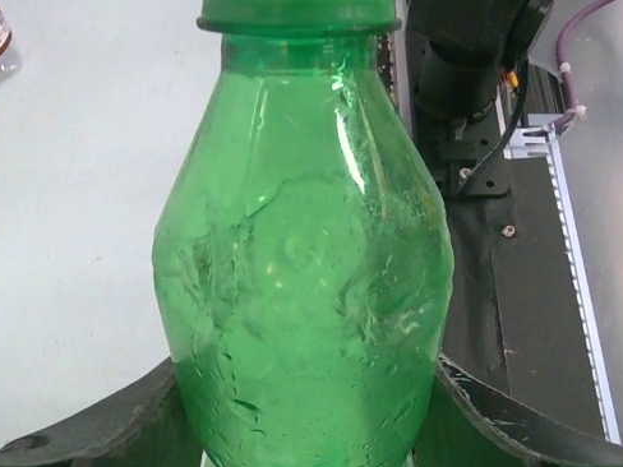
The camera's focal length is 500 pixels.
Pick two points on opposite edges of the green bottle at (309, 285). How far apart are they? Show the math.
Real size: about 5.6 cm
Endpoints: (156, 285), (450, 285)
Size in pixels = 450 - 156 = 294 px
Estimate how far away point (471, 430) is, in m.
0.084
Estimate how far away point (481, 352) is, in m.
0.348
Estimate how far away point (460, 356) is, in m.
0.348
